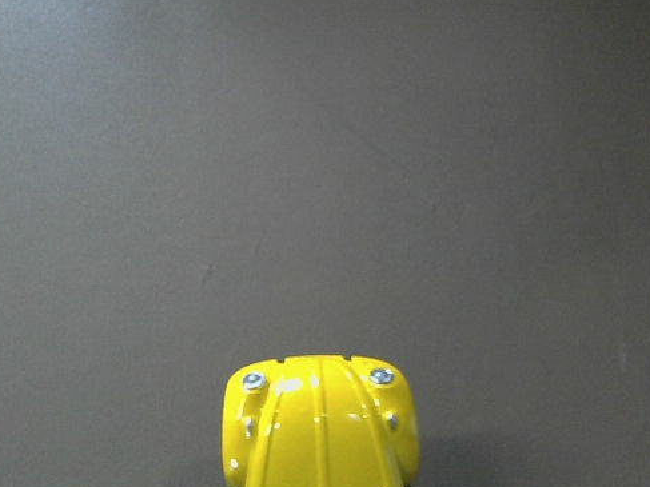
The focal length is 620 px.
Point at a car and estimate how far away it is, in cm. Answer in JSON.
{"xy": [318, 426], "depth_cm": 14.1}
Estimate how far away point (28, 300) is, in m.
0.228
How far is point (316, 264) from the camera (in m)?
0.236
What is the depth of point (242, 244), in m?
0.238
